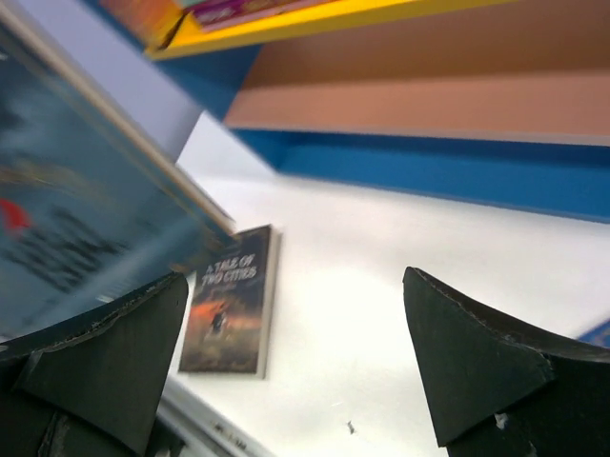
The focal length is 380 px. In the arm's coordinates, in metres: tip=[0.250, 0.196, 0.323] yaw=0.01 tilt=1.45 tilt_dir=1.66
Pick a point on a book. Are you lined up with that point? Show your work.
Book: at (230, 314)
Where the gripper would land if it went straight down: (463, 387)
Gap right in the image ≈ -0.285 m
Gap up in the image ≈ 0.119 m
Image right, in the arm's axes = (cos(yaw), sin(yaw)) = (cos(0.01), sin(0.01)) = (1.000, 0.010)
Image up, in the arm's axes = (-sin(yaw), cos(yaw)) = (-0.010, 1.000)
Move = gap right · image right + gap up · image up = -0.285 · (1.000, 0.010) + 0.119 · (-0.010, 1.000) = (-0.286, 0.116) m
New position = tip + move = (0.250, 0.196) + (-0.286, 0.116) = (-0.036, 0.312) m
Length of the move = √((-0.286)² + 0.116²) = 0.309 m
Lined up (within 0.02 m)? 0.309 ≥ 0.02, so no
